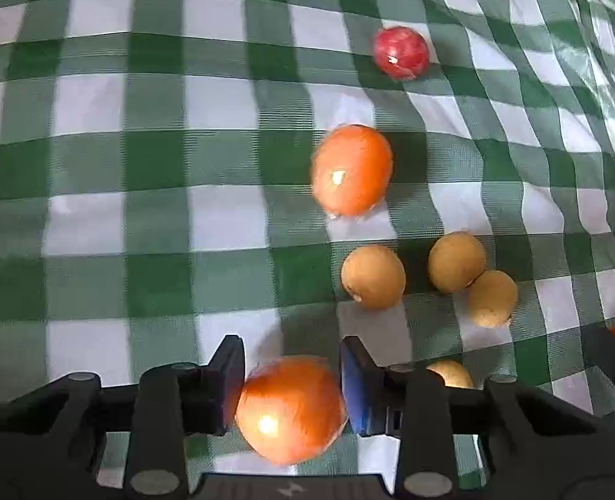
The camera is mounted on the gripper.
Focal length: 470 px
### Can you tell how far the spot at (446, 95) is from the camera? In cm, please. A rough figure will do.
26 cm

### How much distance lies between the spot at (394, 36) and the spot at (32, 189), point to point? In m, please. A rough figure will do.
0.20 m

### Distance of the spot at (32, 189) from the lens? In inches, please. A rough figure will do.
7 in

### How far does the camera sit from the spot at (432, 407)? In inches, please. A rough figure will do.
3 in

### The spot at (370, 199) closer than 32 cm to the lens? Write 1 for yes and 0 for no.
1

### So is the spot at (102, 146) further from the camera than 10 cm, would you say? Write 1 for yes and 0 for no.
1

